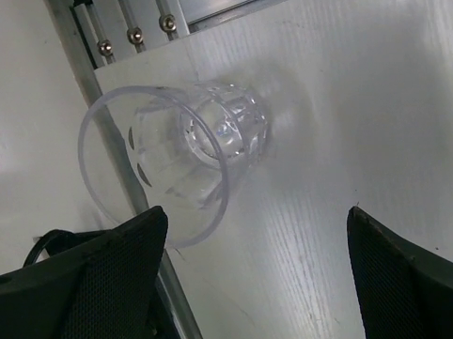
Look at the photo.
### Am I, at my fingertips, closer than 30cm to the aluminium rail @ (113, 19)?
Yes.

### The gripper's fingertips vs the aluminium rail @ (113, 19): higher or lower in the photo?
Lower.

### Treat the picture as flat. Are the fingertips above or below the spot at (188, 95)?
Below.

